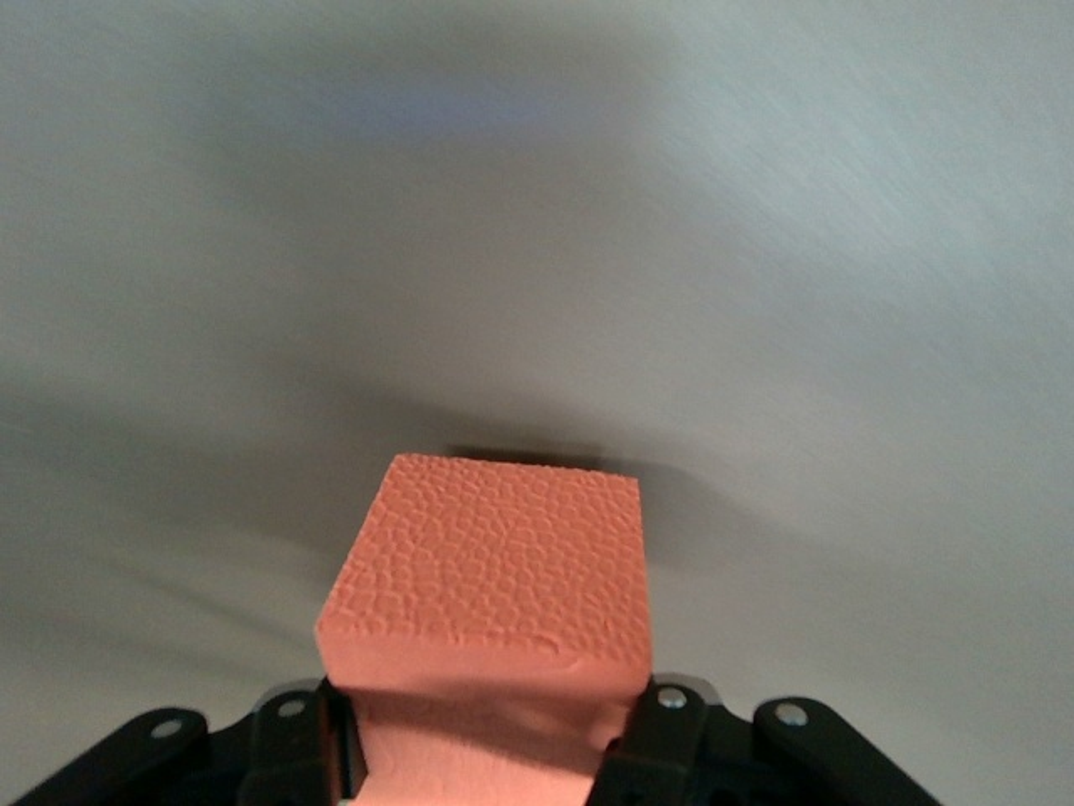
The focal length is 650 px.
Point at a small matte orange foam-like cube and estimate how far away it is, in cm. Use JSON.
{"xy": [487, 642], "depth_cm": 10.9}
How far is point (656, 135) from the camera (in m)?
0.141
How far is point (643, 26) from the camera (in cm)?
13.3
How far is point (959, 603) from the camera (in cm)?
18.3
